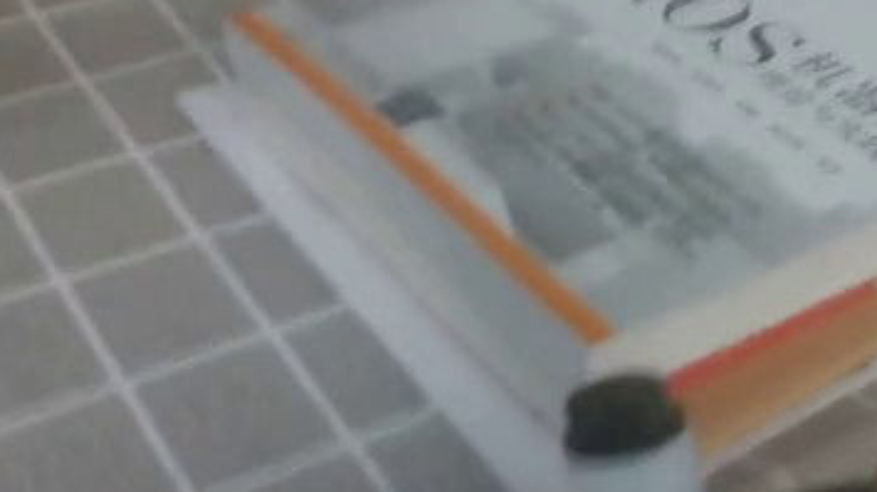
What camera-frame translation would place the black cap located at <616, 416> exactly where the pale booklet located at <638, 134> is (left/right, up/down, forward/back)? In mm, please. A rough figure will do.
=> right 4, up 57, forward 217
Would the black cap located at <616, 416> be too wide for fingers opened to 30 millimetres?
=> no
